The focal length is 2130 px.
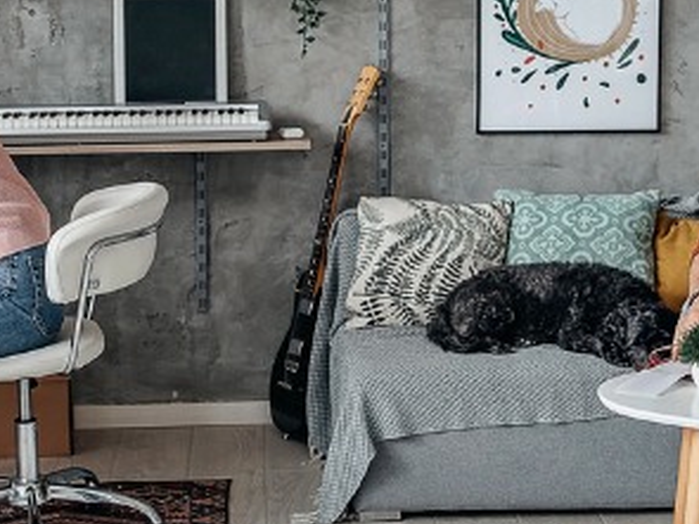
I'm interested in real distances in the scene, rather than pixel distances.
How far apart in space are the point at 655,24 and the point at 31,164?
1614 millimetres

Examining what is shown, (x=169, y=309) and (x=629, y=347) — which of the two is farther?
(x=169, y=309)

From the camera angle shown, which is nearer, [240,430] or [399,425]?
[399,425]

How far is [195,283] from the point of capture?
5494 millimetres

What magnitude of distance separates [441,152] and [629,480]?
1.18 meters

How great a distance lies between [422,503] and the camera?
455 cm

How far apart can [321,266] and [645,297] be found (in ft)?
2.82

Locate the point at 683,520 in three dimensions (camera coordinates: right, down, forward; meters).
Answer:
(0.60, 0.47, 3.87)

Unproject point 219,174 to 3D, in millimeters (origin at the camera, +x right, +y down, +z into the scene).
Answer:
(-333, -224, 5432)

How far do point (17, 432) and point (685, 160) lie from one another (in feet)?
6.68

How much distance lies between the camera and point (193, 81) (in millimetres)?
5299

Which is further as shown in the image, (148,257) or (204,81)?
(204,81)

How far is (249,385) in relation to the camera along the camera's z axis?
5.57m

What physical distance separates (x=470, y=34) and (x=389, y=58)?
21cm

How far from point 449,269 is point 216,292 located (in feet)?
2.38

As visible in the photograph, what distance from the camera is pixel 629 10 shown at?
5.34m

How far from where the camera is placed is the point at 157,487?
15.9 ft

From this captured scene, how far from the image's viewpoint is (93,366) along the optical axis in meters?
5.53

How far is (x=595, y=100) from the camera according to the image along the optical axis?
17.7 feet

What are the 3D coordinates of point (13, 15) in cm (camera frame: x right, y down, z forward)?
(-84, -61, 530)

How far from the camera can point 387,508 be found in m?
4.54
